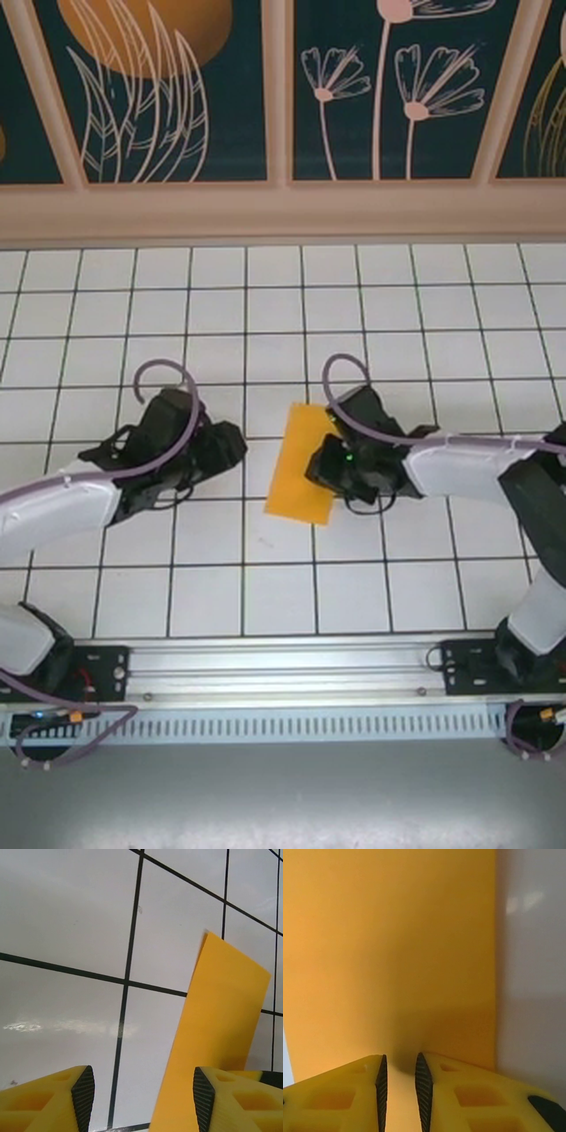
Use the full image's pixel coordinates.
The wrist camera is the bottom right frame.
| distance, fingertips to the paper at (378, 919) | 5 cm. |
